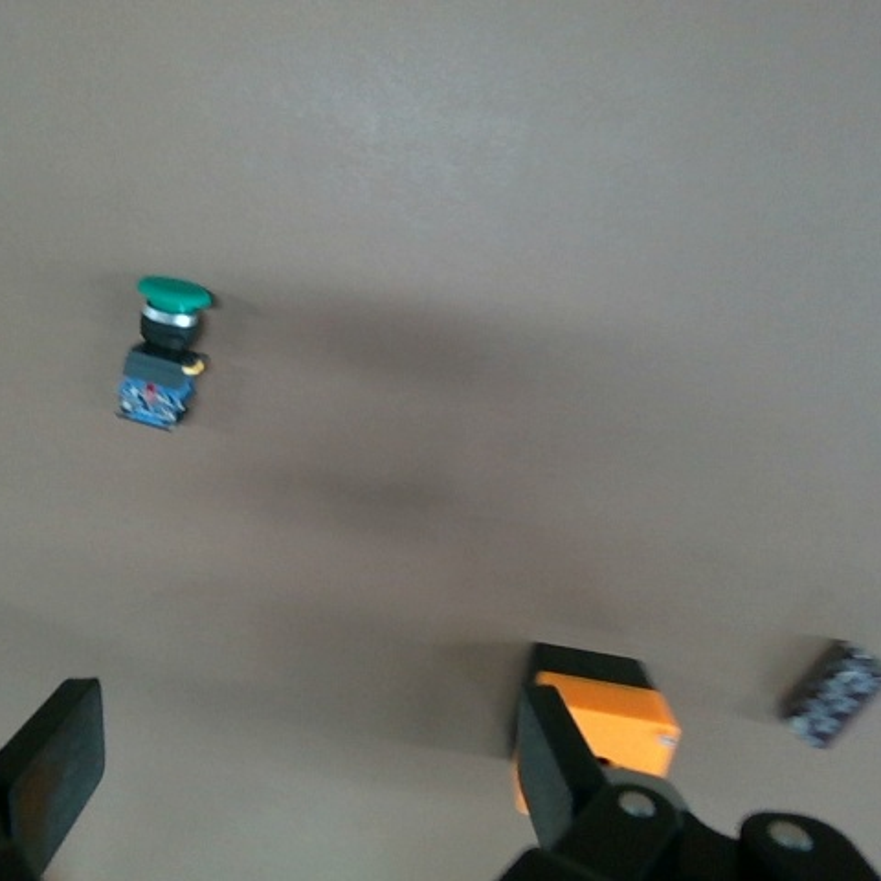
Depth aside, aligning with the button near (175, 296) needs a move of 3.4 inches left and 4.4 inches up.
The gap from the gripper tips to the orange box near (610, 722) is around 11.3 inches.
The forward offset of the button near (175, 296) from the gripper's fingertips along the tool axis is 8.8 inches.
